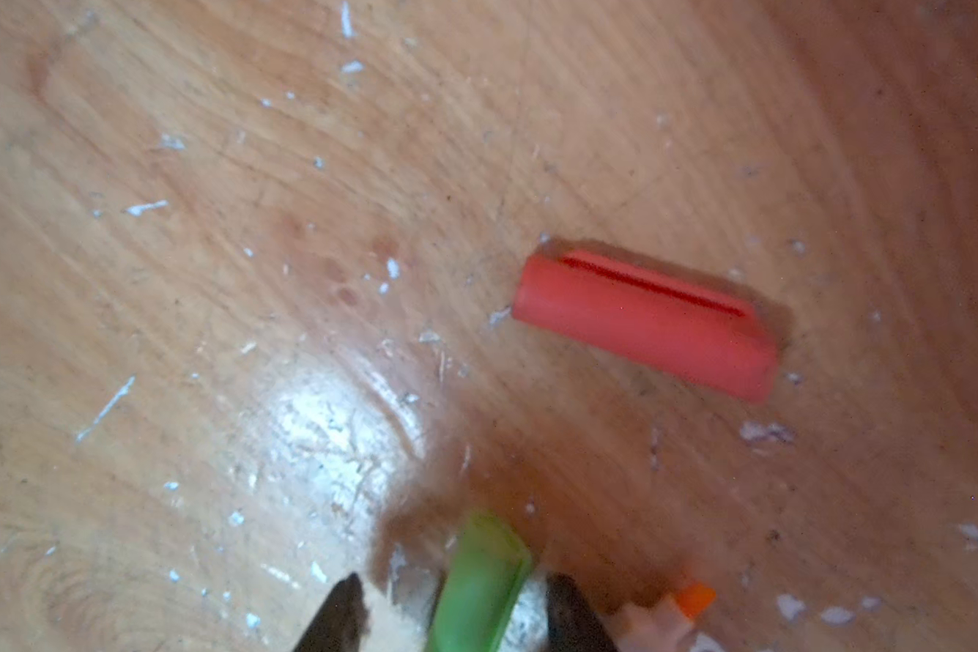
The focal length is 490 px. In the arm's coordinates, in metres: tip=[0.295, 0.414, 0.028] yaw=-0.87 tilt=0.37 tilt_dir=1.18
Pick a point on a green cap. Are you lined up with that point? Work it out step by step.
Green cap: at (471, 619)
Going straight down, the gripper lands at: (448, 603)
Error right in the image ≈ 0.004 m
Error up in the image ≈ -0.002 m
Image right, in the arm's axes = (cos(yaw), sin(yaw)) = (cos(-0.87), sin(-0.87)) = (0.645, -0.764)
Image up, in the arm's axes = (-sin(yaw), cos(yaw)) = (0.764, 0.645)
Move = error right × image right + error up × image up = 0.004 × (0.645, -0.764) + (-0.002) × (0.764, 0.645) = (0.001, -0.004) m
Goal = tip + move = (0.295, 0.414) + (0.001, -0.004) = (0.296, 0.410) m
Distance to move = √(0.001² + (-0.004)²) = 0.004 m
Lined up (within 0.02 m)? 0.004 < 0.02, so yes
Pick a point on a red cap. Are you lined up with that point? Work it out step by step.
Red cap: at (650, 324)
Going straight down, the gripper lands at: (448, 603)
Error right in the image ≈ 0.034 m
Error up in the image ≈ 0.051 m
Image right, in the arm's axes = (cos(yaw), sin(yaw)) = (cos(-0.87), sin(-0.87)) = (0.645, -0.764)
Image up, in the arm's axes = (-sin(yaw), cos(yaw)) = (0.764, 0.645)
Move = error right × image right + error up × image up = 0.034 × (0.645, -0.764) + 0.051 × (0.764, 0.645) = (0.061, 0.007) m
Goal = tip + move = (0.295, 0.414) + (0.061, 0.007) = (0.356, 0.421) m
Distance to move = √(0.061² + 0.007²) = 0.061 m
Lined up (within 0.02 m)? 0.061 ≥ 0.02, so no
